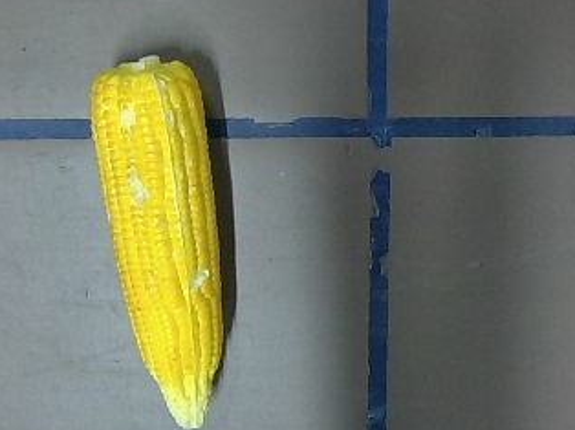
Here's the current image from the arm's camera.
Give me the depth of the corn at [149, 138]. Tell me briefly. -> About 37.2 centimetres from the camera.
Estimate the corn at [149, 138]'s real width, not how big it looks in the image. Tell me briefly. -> 4.8 centimetres wide.
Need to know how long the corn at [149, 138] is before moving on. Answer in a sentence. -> It's about 18.1 centimetres long.
